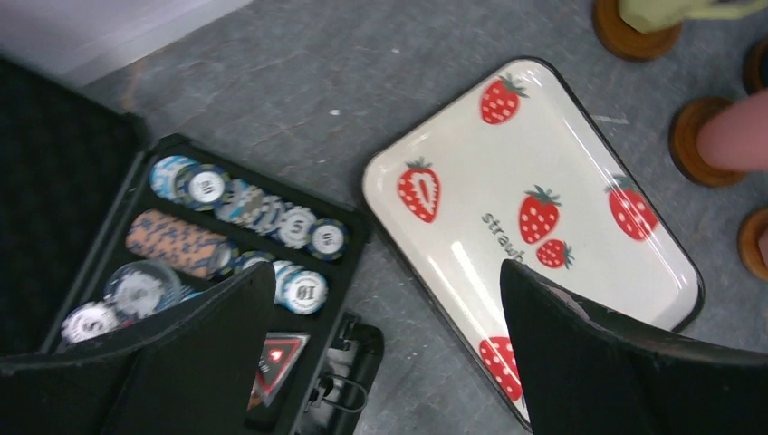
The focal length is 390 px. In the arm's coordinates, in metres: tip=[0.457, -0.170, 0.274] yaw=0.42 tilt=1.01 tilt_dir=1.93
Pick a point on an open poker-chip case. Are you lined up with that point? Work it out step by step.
Open poker-chip case: pixel (349, 341)
Going straight down, the gripper lands at: (365, 268)
Error right in the image ≈ -0.016 m
Error up in the image ≈ -0.066 m
Image right, in the arm's axes = (cos(yaw), sin(yaw)) = (cos(0.42), sin(0.42)) = (0.913, 0.408)
Image up, in the arm's axes = (-sin(yaw), cos(yaw)) = (-0.408, 0.913)
Move = error right · image right + error up · image up = -0.016 · (0.913, 0.408) + (-0.066) · (-0.408, 0.913) = (0.012, -0.067) m
Goal = tip + move = (0.457, -0.170) + (0.012, -0.067) = (0.469, -0.237) m
Distance to move = √(0.012² + (-0.067)²) = 0.068 m
Lined up (within 0.02 m)? 0.068 ≥ 0.02, so no
